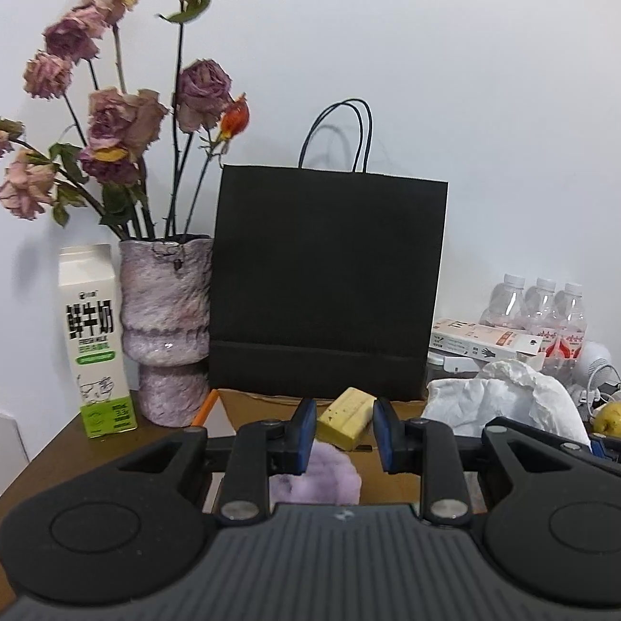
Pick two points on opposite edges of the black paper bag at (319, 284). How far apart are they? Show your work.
True size ≈ 24.7 cm
Edges: (212, 276), (436, 293)
Size in pixels = sqrt((436 - 212)^2 + (293 - 276)^2) = 225 px
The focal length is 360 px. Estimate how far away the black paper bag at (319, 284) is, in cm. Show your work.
Distance from the camera = focal length * true size / size in pixels = 360 * 24.7 / 225 = 39.5 cm
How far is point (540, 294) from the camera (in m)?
0.496
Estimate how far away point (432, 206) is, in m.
0.356
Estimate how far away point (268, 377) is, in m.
0.400
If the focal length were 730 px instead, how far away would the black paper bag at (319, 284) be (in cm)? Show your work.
Distance from the camera = focal length * true size / size in pixels = 730 * 24.7 / 225 = 80.1 cm
